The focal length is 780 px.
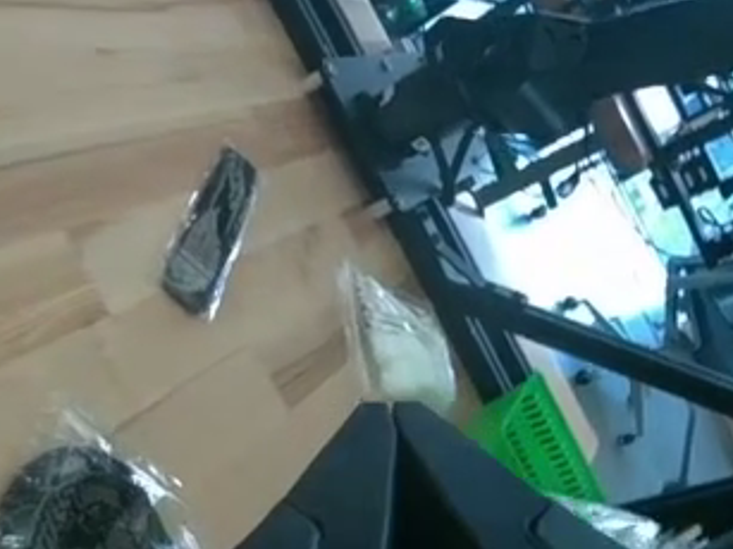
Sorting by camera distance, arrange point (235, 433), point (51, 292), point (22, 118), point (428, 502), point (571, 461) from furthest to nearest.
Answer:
point (571, 461) → point (235, 433) → point (22, 118) → point (51, 292) → point (428, 502)

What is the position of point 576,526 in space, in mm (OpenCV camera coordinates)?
(19, 23, 70)

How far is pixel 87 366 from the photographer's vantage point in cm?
32.3

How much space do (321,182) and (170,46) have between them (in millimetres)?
138

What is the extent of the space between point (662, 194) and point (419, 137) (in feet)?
6.91

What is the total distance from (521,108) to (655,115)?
5.652 ft

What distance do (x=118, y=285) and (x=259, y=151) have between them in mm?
172

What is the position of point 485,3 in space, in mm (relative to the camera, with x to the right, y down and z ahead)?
(420, -960, 2801)

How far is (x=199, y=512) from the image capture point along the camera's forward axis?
1.111 feet

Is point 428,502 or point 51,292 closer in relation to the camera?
point 428,502

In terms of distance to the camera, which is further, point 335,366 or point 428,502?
point 335,366

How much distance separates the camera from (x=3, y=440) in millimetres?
278

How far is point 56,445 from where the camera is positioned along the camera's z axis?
0.29 meters

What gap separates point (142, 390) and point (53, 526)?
0.08m

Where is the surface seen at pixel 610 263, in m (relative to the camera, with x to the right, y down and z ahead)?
(1.166, -0.048, 3.781)

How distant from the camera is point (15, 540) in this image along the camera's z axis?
0.26 m

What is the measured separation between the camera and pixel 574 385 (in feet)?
10.57

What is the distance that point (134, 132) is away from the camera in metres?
0.41

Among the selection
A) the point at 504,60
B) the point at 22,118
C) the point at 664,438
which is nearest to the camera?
the point at 22,118

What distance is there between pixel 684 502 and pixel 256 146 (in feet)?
1.30

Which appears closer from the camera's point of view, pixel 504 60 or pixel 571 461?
pixel 504 60

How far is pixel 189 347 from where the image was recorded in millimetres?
377

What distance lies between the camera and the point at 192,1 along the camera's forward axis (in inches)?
19.98
